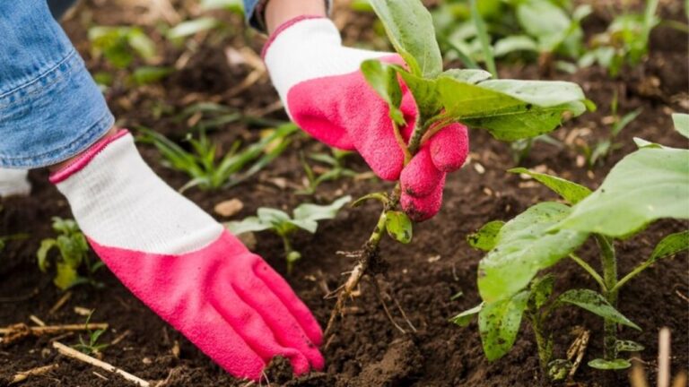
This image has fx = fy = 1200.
Question: Ranking the small green seedling in soil at (222, 167) and the broad green leaf at (510, 106) by distance from the camera, which comes out farther?
Answer: the small green seedling in soil

Question: How far apart are the small green seedling in soil at (222, 167) and the broad green leaf at (510, 106) in real space, point to point?
Answer: approx. 382 millimetres

Question: Okay, the surface at (363, 332) versus the surface at (658, 175): which one's closer to the camera?
Answer: the surface at (658, 175)

Question: Does the surface at (405, 159) or the surface at (9, 207) sit farther from the camera?
Answer: the surface at (9, 207)

Question: What's the distance from my viewpoint to the pink and white gardening glove at (187, 262)?
Answer: approx. 876 millimetres

